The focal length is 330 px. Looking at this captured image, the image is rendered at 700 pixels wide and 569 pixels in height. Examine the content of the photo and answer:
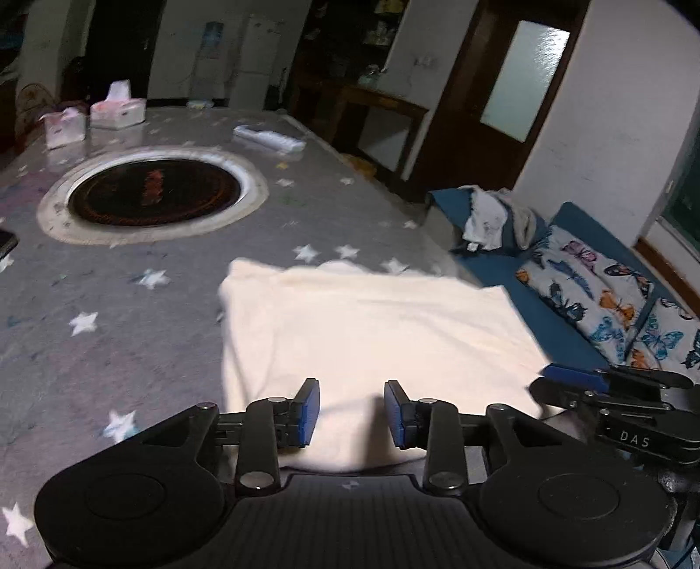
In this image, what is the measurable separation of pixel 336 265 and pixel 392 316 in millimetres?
76

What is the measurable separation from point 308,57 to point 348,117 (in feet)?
5.980

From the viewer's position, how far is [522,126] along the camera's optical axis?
1.723 m

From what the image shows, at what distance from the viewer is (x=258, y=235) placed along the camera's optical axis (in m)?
0.303

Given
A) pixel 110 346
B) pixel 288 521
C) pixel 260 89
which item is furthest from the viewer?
pixel 260 89

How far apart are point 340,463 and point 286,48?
4939 millimetres

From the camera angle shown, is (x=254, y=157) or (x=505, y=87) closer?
(x=254, y=157)

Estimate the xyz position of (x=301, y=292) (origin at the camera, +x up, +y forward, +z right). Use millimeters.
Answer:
(11, 224, -35)

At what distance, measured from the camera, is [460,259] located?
3.553ft

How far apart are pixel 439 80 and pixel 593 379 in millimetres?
2473

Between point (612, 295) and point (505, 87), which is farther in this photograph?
point (505, 87)

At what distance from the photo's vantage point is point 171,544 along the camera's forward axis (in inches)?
1.43

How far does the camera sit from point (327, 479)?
6.3cm

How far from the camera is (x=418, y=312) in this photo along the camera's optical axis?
242mm

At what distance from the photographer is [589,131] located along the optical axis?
1168mm

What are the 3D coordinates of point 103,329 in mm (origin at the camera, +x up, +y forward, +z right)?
(-14, 170, -166)

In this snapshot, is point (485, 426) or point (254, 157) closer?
point (485, 426)

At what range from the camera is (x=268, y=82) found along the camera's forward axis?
3.450 m

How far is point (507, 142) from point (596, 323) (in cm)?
145.2

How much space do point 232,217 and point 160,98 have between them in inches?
179.69

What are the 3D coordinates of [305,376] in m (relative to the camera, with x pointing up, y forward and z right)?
(-0.037, 0.171, -0.025)

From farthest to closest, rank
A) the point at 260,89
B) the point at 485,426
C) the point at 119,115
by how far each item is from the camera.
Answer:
1. the point at 260,89
2. the point at 119,115
3. the point at 485,426

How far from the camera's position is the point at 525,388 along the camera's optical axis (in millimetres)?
215
